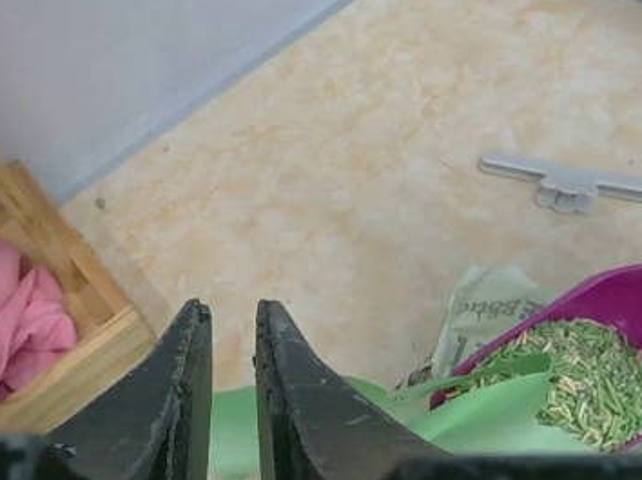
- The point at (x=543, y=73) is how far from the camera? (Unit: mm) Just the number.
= 704
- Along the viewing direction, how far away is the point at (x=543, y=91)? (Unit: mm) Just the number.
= 693
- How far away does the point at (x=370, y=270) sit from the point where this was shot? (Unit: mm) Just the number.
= 607
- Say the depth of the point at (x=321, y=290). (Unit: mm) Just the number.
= 602
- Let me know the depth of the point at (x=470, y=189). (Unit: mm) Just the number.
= 640
